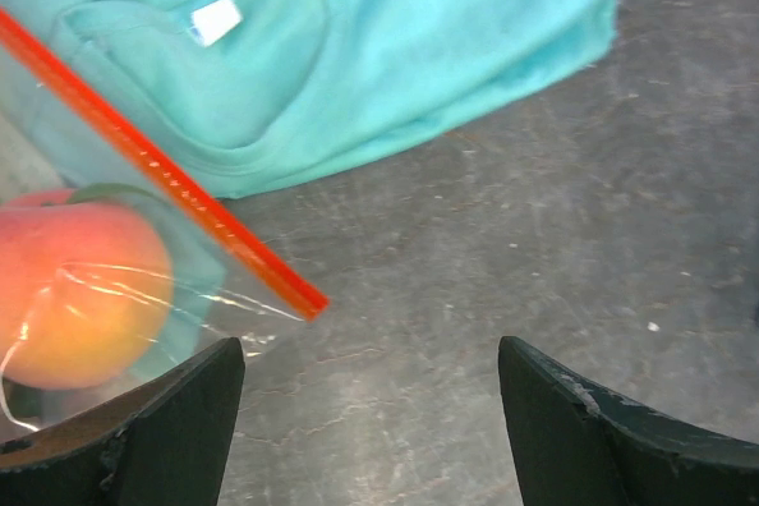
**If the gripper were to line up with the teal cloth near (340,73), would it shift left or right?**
I'm going with left.

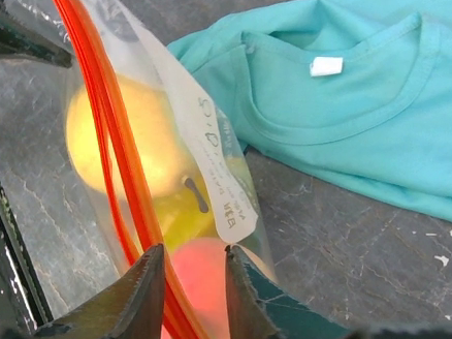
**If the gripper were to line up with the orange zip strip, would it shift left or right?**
I'm going with left.

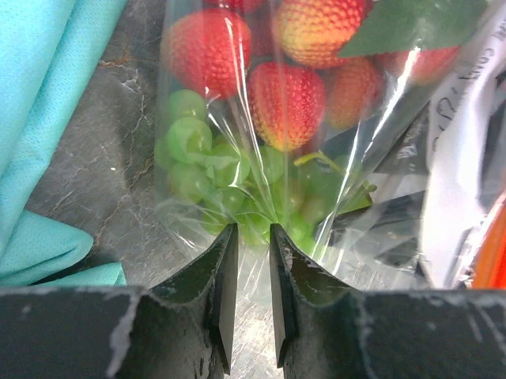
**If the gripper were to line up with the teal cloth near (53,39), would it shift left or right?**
I'm going with left.

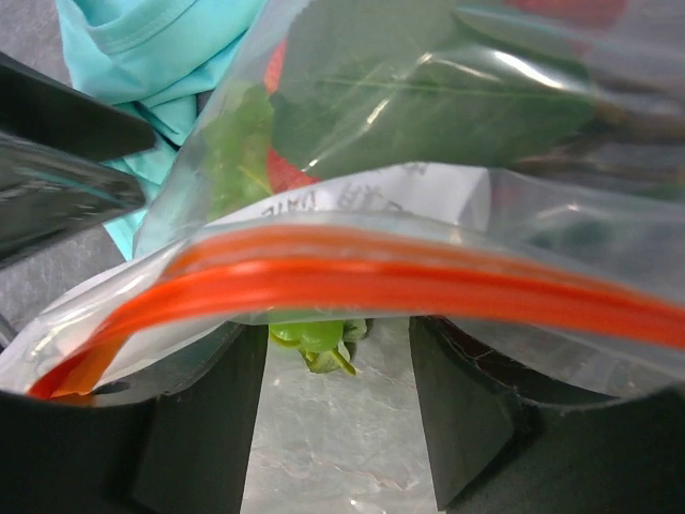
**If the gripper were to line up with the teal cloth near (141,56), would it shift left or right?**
I'm going with left.

